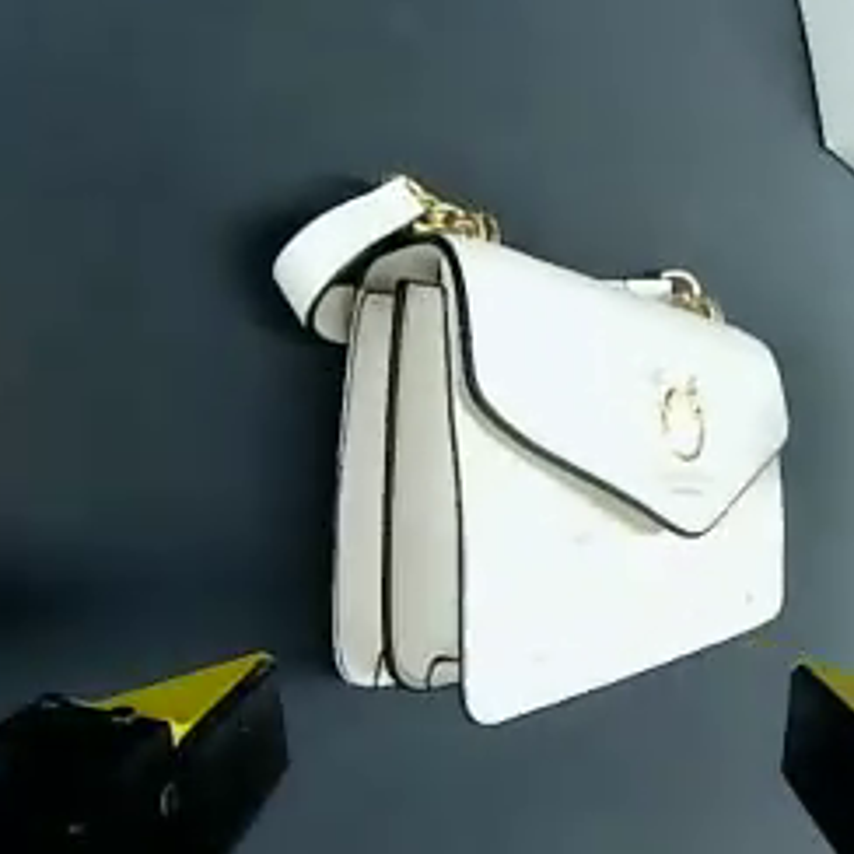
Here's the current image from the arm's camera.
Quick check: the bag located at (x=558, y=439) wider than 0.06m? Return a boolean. true
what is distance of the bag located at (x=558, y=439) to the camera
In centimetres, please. 21.7cm
